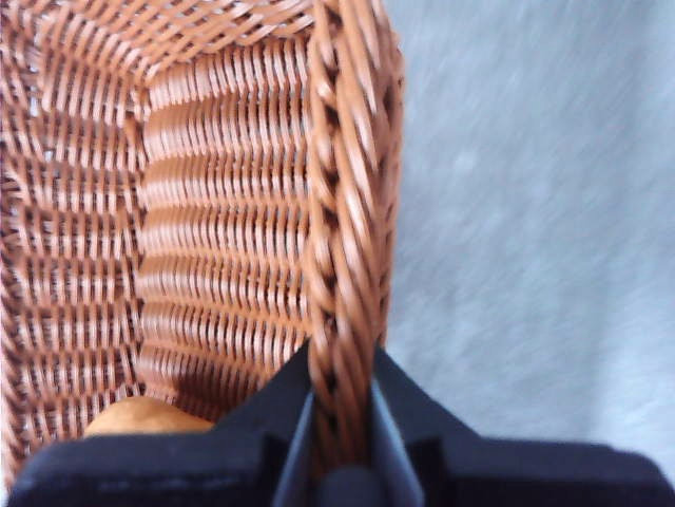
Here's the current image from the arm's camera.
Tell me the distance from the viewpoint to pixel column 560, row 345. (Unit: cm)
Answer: I'd say 21.4 cm.
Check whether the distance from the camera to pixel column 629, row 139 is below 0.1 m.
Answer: no
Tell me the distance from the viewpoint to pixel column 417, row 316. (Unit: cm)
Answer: I'd estimate 24.7 cm.
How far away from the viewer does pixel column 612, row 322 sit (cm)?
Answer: Depth: 20.6 cm.
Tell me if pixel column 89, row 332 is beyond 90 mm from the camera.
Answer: yes
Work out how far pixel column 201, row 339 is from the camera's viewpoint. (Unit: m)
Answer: Somewhere near 0.193 m.
